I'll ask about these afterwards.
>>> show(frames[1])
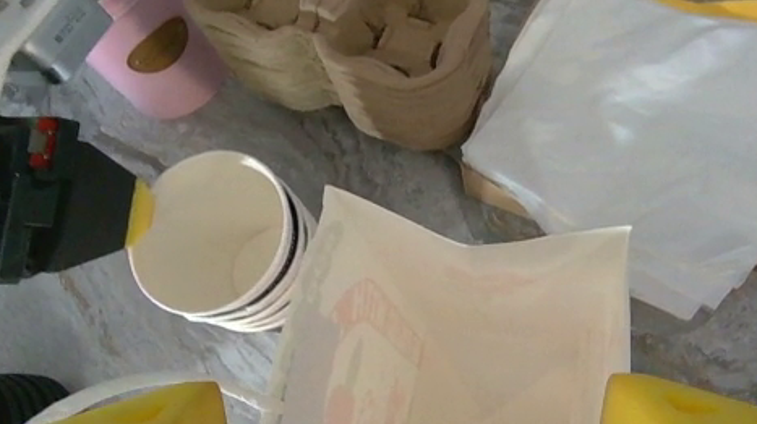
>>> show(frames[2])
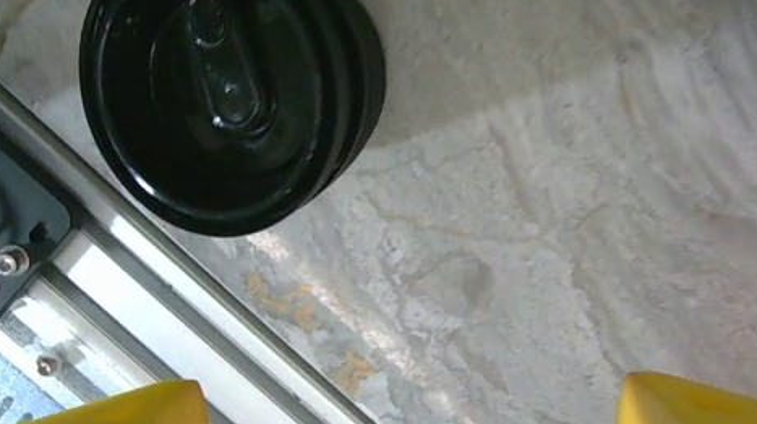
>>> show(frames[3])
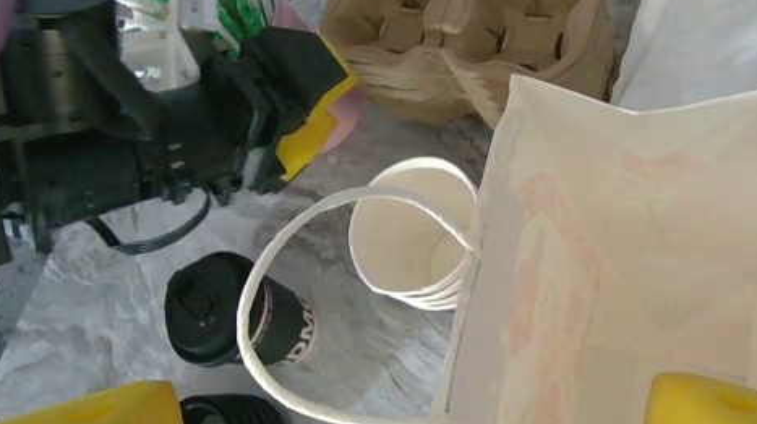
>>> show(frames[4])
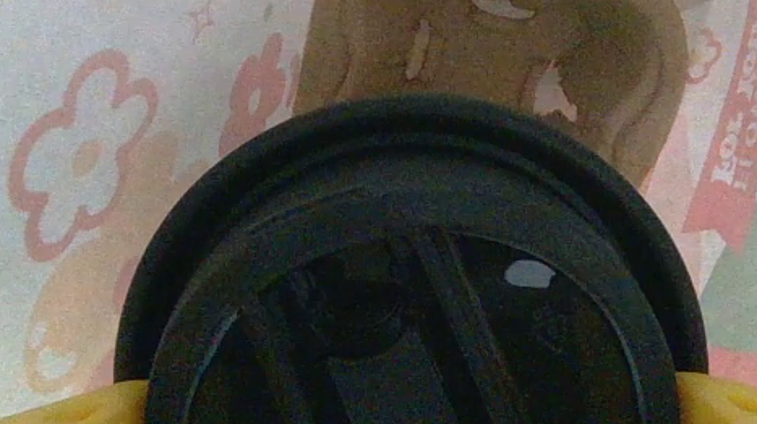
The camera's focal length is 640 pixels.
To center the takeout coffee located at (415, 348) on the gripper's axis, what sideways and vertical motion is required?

right: 0.0 in, up: 0.6 in

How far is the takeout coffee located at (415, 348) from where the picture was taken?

3.3 in

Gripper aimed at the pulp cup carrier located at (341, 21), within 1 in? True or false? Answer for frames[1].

false

